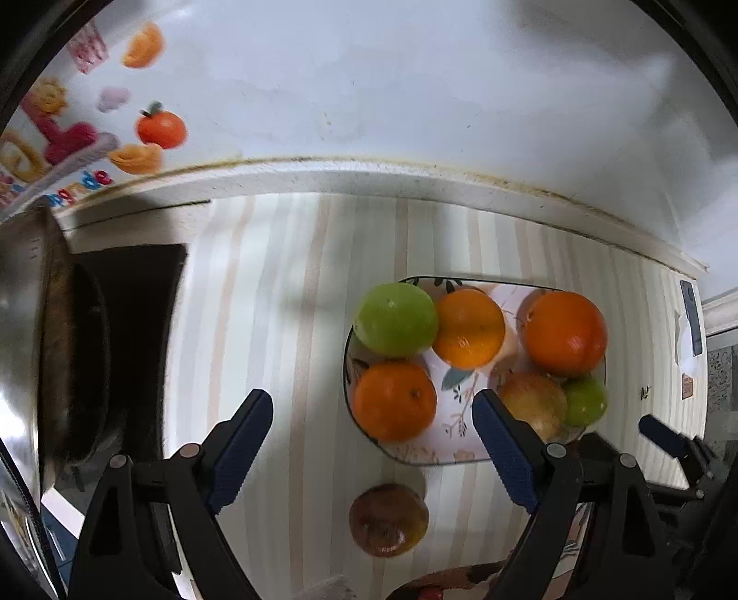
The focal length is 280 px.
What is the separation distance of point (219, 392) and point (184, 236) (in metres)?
0.178

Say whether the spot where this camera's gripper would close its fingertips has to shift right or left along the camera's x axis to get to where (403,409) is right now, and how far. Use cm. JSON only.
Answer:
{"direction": "right", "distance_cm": 2.1}

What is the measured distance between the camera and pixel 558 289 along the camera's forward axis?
273 mm

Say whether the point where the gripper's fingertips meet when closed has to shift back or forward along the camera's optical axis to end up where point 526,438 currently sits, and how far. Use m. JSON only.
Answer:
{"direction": "back", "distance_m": 0.055}

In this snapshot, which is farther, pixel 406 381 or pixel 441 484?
pixel 441 484

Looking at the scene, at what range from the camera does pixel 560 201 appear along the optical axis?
0.826ft

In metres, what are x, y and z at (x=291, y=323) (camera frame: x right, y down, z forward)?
(-0.072, 0.009, 0.246)

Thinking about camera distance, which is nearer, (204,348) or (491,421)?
(491,421)

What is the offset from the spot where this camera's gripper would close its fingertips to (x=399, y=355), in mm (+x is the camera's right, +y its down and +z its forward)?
(19, -6, 63)

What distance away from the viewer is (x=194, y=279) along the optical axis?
249 mm

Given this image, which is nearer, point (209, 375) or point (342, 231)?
point (209, 375)

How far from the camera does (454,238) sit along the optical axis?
0.276 metres

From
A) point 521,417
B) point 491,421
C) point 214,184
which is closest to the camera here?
point 491,421

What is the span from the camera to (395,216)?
10.90 inches

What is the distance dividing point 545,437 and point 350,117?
30.0 cm

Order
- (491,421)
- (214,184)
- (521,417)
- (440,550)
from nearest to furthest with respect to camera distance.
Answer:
(491,421) < (521,417) < (440,550) < (214,184)

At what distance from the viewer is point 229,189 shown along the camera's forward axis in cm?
25.8

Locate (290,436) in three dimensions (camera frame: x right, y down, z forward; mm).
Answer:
(-71, 107, 224)

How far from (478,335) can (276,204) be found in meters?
0.234

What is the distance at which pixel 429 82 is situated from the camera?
5.94 inches

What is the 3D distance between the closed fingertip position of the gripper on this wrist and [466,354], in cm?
9.8

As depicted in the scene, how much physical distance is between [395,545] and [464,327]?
0.172m

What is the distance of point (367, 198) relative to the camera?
280 mm

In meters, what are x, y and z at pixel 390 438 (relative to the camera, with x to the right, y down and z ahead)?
(0.013, 0.087, 0.185)

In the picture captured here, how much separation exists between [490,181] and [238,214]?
0.267m

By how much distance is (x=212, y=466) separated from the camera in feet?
0.208

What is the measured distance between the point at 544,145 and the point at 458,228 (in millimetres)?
130
